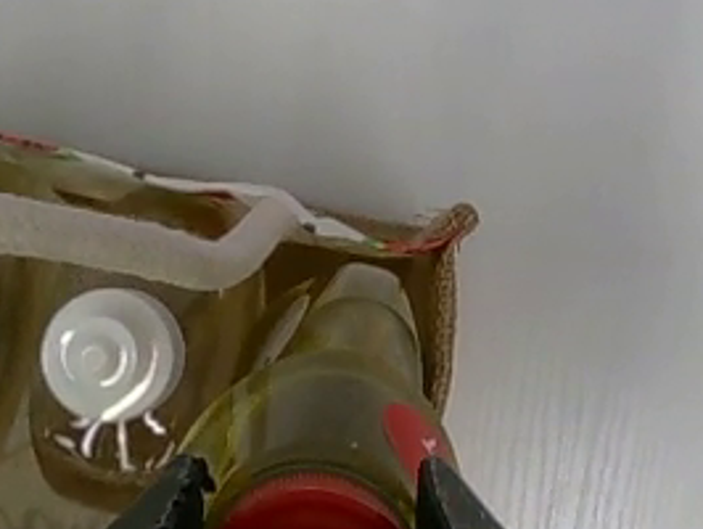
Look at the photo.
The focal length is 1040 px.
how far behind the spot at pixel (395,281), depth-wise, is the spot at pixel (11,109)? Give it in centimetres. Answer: ~15.3 cm
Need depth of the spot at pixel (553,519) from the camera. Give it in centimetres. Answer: ~41.0 cm
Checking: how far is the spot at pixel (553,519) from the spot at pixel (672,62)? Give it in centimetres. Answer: ~19.0 cm
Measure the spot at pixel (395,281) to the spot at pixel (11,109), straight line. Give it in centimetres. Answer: ~22.2 cm
